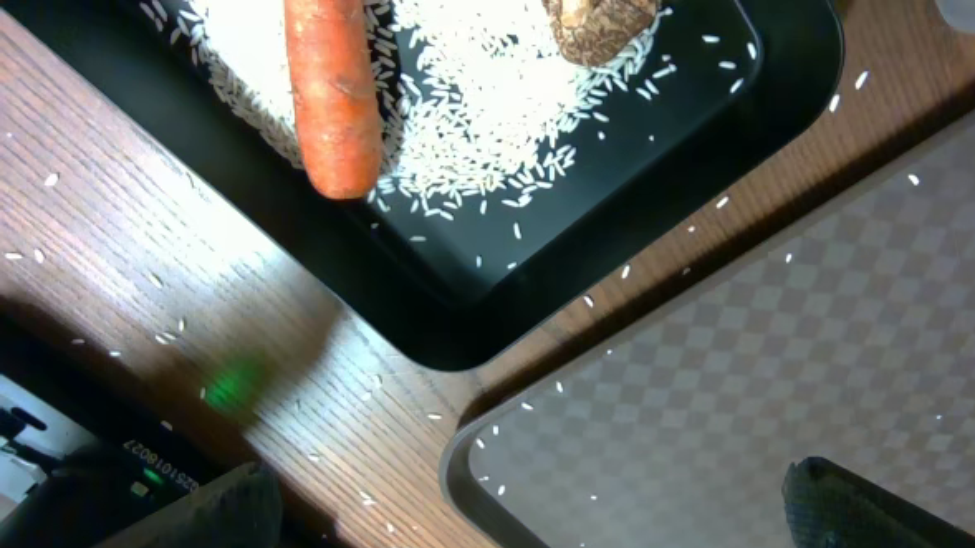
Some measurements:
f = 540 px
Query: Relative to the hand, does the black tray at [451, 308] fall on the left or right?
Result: It's left for the black tray at [451, 308].
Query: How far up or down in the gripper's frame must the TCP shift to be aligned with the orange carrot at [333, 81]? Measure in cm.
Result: Shift 5.9 centimeters up.
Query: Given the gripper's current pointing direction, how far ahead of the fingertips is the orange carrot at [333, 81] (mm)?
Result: 118 millimeters in the pointing direction.
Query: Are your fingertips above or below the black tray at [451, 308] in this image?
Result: In the image, the fingertips are below the black tray at [451, 308].
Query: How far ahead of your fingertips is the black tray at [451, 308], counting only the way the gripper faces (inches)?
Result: Around 5.7 inches forward.
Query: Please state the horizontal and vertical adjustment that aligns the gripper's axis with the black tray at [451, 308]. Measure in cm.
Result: You'd move 3.7 centimeters to the left and 3.8 centimeters down.
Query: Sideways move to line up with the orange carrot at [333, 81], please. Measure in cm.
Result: Something like 6.5 centimeters to the left.
